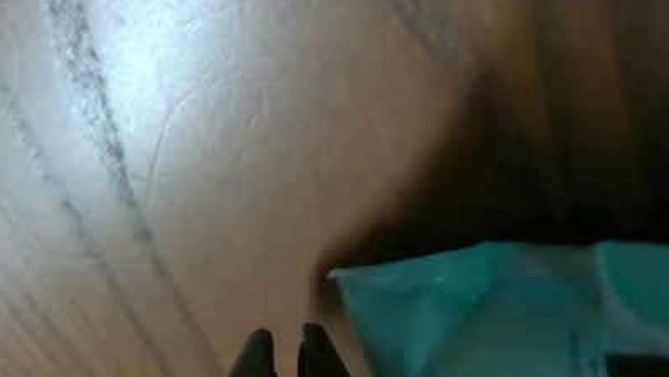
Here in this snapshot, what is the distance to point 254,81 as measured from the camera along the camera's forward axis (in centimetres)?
8.8

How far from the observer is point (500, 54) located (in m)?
0.082

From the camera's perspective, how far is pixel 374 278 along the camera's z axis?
3.92 inches

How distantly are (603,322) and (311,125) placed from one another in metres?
0.054

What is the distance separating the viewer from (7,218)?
110 mm

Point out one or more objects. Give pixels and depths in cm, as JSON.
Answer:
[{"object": "pale teal packet", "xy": [536, 364], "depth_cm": 9.1}]

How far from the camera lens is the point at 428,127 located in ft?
0.291

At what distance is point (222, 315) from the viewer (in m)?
0.114

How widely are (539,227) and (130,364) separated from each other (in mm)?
95

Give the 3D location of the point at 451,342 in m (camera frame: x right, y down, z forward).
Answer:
(0.019, 0.026, 0.095)

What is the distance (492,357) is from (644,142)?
4.0 centimetres

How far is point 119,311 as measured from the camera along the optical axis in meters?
0.118

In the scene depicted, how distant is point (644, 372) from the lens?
8.7 centimetres

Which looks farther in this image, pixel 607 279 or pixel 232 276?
pixel 232 276

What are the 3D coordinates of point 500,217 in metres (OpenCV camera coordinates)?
(0.027, 0.005, 0.095)

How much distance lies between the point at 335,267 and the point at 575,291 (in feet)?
0.131
